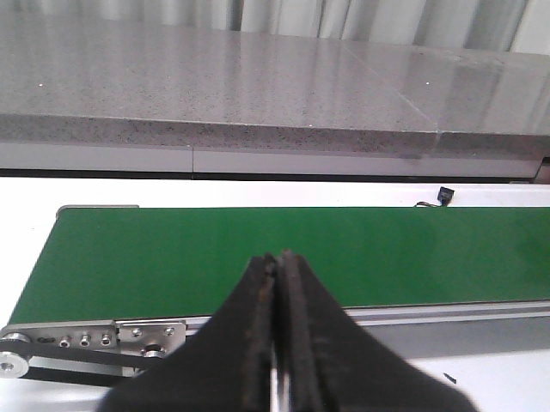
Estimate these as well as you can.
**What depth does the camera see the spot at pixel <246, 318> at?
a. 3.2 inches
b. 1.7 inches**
a.

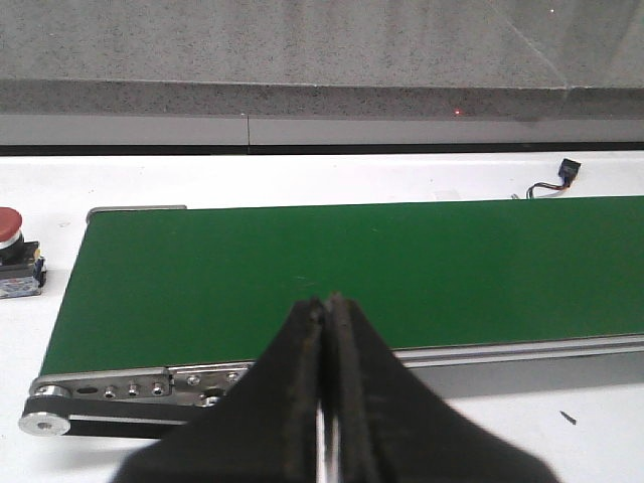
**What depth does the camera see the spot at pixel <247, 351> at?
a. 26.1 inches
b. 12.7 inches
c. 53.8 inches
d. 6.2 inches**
b.

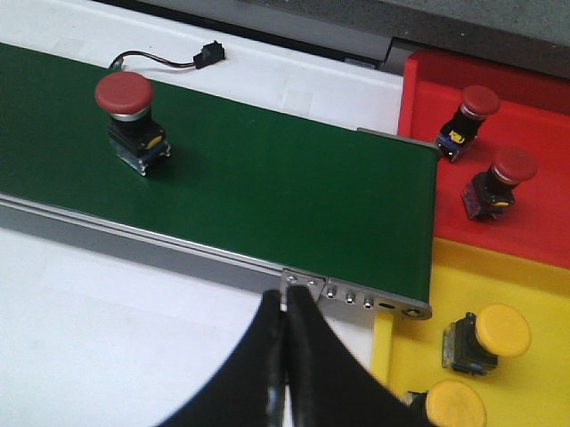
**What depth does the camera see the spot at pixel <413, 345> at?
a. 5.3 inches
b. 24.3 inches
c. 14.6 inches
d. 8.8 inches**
c.

